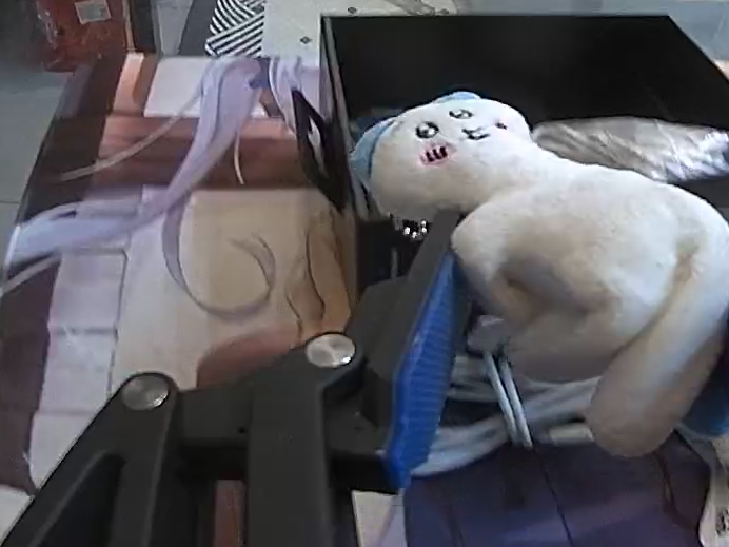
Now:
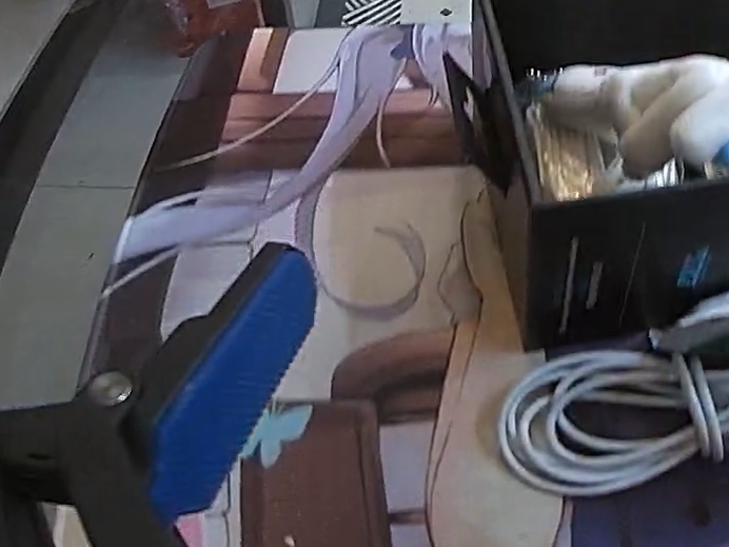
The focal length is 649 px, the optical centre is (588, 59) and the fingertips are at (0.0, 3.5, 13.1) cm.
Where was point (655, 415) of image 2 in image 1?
[469, 407]
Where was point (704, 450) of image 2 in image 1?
[513, 437]
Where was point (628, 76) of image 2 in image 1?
[451, 115]
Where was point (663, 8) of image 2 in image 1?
[492, 53]
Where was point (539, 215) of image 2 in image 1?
[364, 229]
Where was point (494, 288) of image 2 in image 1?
[334, 295]
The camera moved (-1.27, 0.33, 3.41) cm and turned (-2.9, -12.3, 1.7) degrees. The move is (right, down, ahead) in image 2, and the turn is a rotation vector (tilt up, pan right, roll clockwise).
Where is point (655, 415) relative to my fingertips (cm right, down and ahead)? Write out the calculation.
Same point in image 1: (469, 407)
Lens distortion: too large to triangulate
Depth ≈ 17.8 cm
Right of the camera ≈ 2.1 cm
Down from the camera ≈ 11.0 cm
From the fingertips = (right, down, depth) - fingertips = (2.1, 11.0, 17.8) - (0.0, 3.5, 13.1) = (2.1, 7.5, 4.7) cm
Between the fingers? no
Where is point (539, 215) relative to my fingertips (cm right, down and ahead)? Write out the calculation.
Same point in image 1: (364, 229)
Lens distortion: too large to triangulate
Depth ≈ 15.2 cm
Right of the camera = (x - centre x) · depth / focal length = (539 - 588) · 15.2 / 649 = -1.1 cm
Down from the camera = (y - centre y) · depth / focal length = (215 - 59) · 15.2 / 649 = 3.7 cm
From the fingertips = (right, down, depth) - fingertips = (-1.1, 3.7, 15.2) - (0.0, 3.5, 13.1) = (-1.1, 0.2, 2.1) cm
Between the fingers? no
